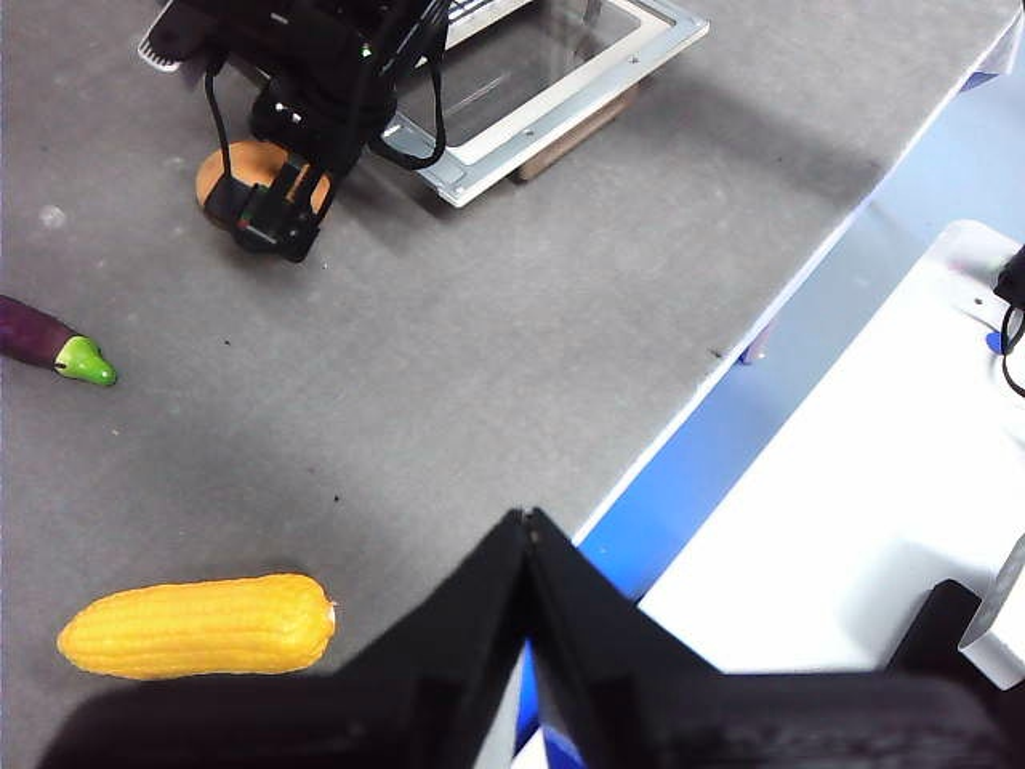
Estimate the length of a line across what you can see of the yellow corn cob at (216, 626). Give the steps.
True size ≈ 13.4 cm
Endpoints: (59, 635), (334, 620)
Apparent size = √((334 − 59)² + (635 − 620)²) = 275 px
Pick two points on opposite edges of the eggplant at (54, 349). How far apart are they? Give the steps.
True size ≈ 2.8 cm
Endpoints: (48, 367), (63, 323)
Apparent size = √((63 − 48)² + (367 − 323)²) = 46 px
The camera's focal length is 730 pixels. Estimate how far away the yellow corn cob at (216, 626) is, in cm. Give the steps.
Depth = focal length × true size ÷ apparent size = 730 × 13.4 ÷ 275 = 35.6 cm
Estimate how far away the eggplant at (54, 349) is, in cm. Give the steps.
Depth = focal length × true size ÷ apparent size = 730 × 2.8 ÷ 46 = 44.4 cm
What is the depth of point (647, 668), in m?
0.077
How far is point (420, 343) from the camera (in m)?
0.489
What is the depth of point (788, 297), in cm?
52.8
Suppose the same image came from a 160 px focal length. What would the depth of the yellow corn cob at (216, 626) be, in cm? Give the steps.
Depth = focal length × true size ÷ apparent size = 160 × 13.4 ÷ 275 = 7.8 cm
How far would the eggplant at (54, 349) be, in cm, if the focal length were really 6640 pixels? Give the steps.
Depth = focal length × true size ÷ apparent size = 6640 × 2.8 ÷ 46 = 404.2 cm
